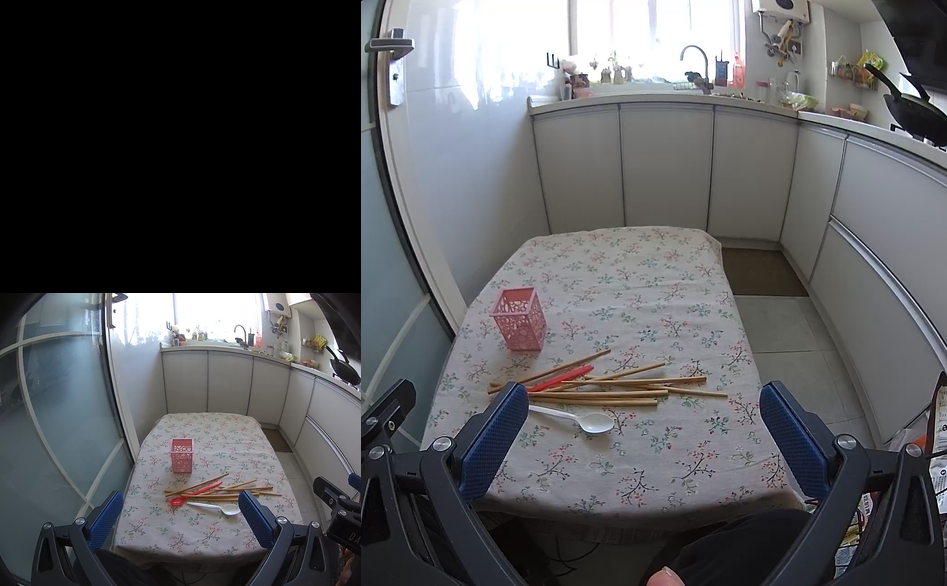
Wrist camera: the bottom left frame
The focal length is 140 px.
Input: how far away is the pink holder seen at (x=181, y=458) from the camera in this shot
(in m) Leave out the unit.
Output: 0.45
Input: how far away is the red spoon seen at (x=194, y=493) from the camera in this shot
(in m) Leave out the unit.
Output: 0.42
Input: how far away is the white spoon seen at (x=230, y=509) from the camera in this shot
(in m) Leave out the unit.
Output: 0.37
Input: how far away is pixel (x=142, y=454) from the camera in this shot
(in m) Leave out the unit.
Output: 0.57
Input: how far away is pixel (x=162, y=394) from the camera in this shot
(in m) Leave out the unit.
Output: 1.19
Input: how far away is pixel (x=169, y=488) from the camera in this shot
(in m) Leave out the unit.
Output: 0.45
